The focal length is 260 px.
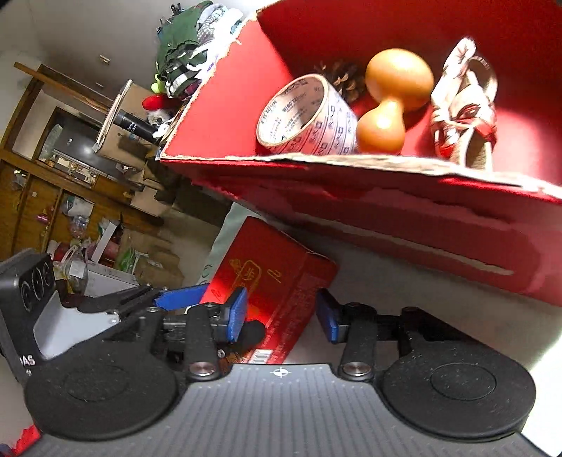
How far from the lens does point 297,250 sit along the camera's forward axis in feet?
0.583

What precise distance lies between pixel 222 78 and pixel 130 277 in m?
1.807

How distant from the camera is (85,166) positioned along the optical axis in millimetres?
3142

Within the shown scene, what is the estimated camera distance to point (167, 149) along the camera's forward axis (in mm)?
187

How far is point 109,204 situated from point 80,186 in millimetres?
374

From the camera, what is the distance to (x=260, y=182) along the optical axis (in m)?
0.114

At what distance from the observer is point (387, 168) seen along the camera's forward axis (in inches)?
2.23

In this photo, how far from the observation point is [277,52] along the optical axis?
0.233 metres

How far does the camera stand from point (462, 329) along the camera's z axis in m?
0.124

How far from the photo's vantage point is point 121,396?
3.8 cm

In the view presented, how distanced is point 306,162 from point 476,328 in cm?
14.3

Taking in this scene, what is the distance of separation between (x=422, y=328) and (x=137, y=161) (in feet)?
4.057

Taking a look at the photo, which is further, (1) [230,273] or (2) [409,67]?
(1) [230,273]

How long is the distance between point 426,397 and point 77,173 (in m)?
4.665

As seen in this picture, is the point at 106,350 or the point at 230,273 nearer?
the point at 106,350

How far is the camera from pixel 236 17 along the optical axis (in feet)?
1.803

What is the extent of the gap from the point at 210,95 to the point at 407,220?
7.64 inches

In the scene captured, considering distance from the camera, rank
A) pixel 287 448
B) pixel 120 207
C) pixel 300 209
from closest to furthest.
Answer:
pixel 287 448 → pixel 300 209 → pixel 120 207

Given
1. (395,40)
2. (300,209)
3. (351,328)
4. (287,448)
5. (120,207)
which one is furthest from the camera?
(120,207)

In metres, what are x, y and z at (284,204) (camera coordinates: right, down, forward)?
(0.001, -0.013, 0.141)

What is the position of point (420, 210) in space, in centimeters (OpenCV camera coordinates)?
(4.0, -0.5, 6.8)

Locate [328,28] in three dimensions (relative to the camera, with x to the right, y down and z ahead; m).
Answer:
(0.043, -0.186, 0.189)

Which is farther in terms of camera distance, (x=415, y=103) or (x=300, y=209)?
(x=415, y=103)
